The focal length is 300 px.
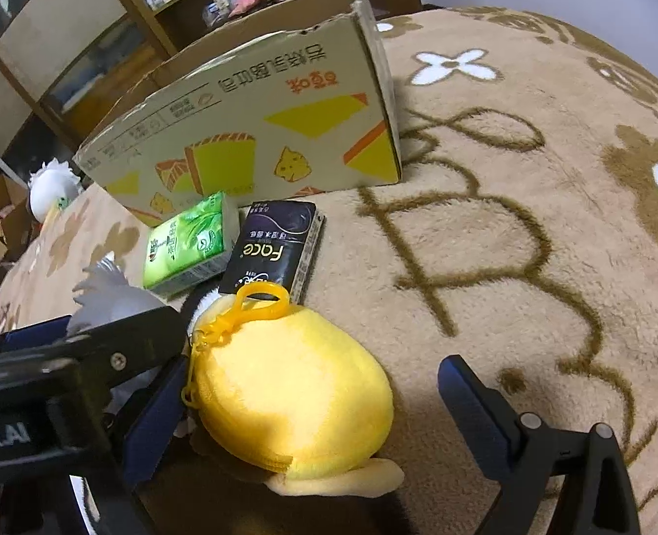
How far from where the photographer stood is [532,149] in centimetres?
15.5

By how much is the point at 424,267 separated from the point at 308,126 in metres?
0.10

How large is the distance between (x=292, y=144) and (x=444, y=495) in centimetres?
19.7

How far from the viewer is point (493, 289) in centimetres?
13.5

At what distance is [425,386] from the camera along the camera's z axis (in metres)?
0.13

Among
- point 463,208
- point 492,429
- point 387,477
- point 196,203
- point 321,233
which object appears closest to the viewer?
point 492,429

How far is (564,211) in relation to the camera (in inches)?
5.16

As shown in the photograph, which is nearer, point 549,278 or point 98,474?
point 98,474

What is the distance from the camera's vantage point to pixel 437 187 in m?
0.17

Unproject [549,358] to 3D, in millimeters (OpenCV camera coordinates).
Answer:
(104, 42, 109)

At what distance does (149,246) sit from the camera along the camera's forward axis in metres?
0.20

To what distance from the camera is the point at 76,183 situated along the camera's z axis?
80.6 centimetres

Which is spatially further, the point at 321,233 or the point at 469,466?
the point at 321,233

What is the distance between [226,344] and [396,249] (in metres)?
0.10

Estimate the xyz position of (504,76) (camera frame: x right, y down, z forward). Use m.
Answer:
(0.159, -0.171, 0.197)

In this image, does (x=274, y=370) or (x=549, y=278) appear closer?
(x=274, y=370)

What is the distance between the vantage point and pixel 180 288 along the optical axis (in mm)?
196

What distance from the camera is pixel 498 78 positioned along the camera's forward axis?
0.20 meters

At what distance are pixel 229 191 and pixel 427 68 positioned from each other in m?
0.22

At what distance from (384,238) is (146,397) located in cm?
14.1

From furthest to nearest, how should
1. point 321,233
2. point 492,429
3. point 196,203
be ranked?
point 196,203
point 321,233
point 492,429

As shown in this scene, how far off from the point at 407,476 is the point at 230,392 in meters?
0.09

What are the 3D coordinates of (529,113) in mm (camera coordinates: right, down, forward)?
(152, -116, 168)
